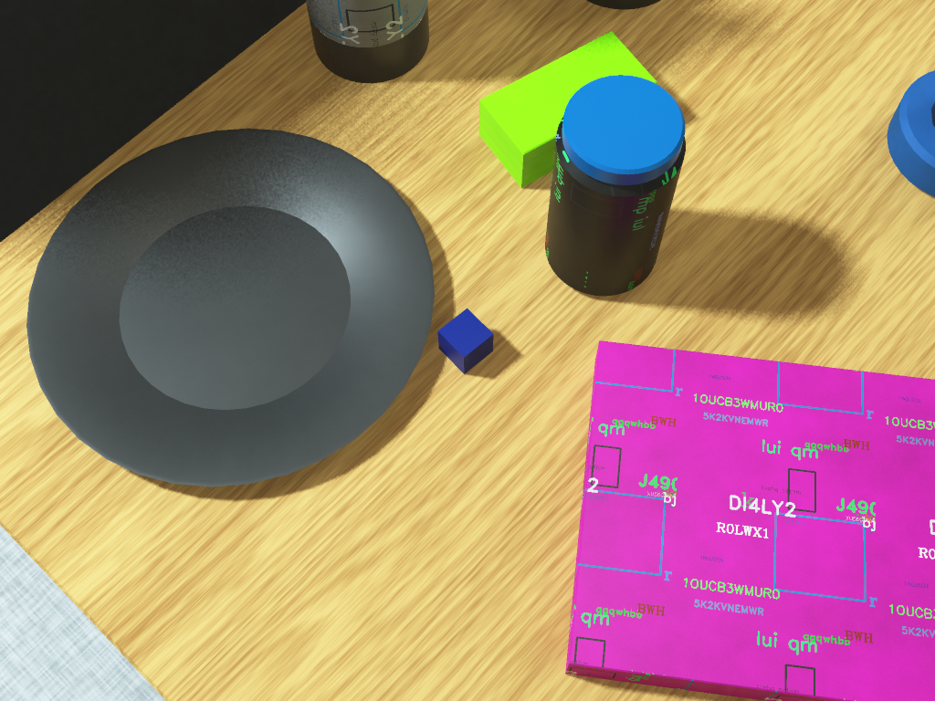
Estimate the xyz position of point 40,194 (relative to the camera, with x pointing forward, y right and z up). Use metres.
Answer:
(1.140, -0.413, 0.151)

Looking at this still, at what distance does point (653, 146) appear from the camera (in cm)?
67.4

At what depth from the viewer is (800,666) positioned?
0.660 meters

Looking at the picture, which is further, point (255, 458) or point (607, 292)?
point (607, 292)

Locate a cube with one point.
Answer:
(466,340)

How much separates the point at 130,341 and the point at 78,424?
0.069 meters

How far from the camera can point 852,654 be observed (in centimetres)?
66.3

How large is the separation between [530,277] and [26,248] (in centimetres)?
35.0

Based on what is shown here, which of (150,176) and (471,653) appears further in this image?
(150,176)

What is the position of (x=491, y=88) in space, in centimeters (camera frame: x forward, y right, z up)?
(87.6, 1.8, 19.5)

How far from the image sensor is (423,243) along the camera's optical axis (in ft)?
2.615

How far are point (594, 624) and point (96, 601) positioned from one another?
29.8 centimetres

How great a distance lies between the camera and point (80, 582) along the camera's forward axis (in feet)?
2.343

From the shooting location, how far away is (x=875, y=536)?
27.29 inches

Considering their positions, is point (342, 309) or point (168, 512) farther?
point (342, 309)

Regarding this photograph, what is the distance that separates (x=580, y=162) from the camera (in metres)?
0.678

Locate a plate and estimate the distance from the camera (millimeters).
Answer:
[230,307], 792 millimeters

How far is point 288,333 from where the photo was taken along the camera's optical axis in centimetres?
78.3

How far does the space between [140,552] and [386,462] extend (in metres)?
0.160
